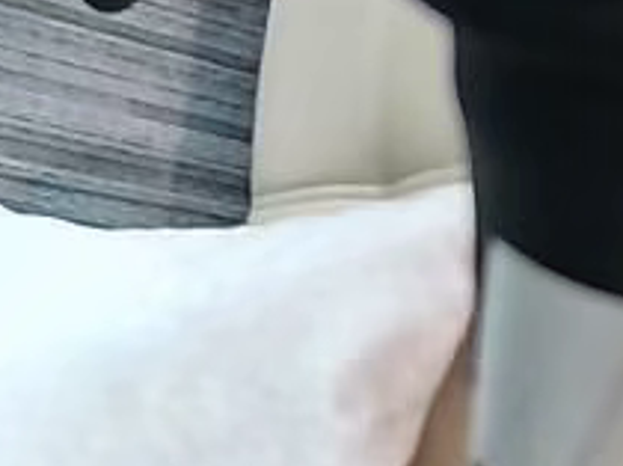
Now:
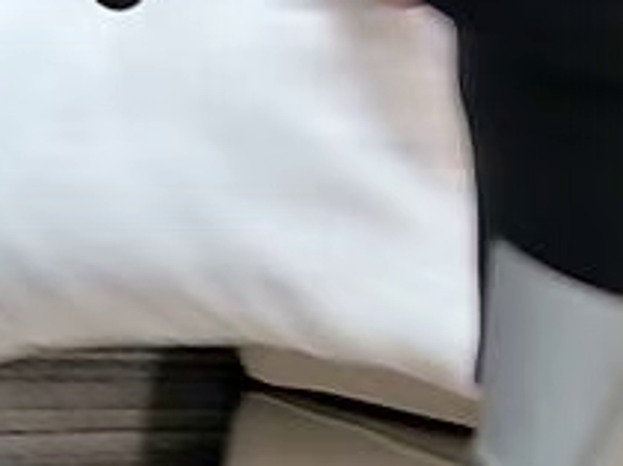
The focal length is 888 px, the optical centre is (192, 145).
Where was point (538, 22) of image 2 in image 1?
on the gripper
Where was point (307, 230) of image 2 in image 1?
[288, 429]
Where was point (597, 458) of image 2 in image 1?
on the gripper
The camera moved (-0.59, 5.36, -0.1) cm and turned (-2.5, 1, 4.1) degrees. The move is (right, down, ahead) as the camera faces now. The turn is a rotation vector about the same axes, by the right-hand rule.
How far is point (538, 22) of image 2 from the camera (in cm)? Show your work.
Same point in image 1: it moves with the camera, so can't triangulate
Estimated depth ≈ 5.8 cm
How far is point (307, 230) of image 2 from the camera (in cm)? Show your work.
Same point in image 1: (288, 429)
Lens distortion: small
Corrected for the turn = (288, 429) rotated by (2.5, -1, -4.1) degrees = (290, 380)
Shift in y = 380 − 230 = 150 px
Pixels from centre = 380 − 145 = 235 px
Depth = (focal length × move down − pixels from centre × move ahead) / shift = (888 × 5.36 − 235 × (-0.1)) / 150 = (4759.68 − (-23.5)) / 150 = 4783.18 / 150 = 31.9 cm
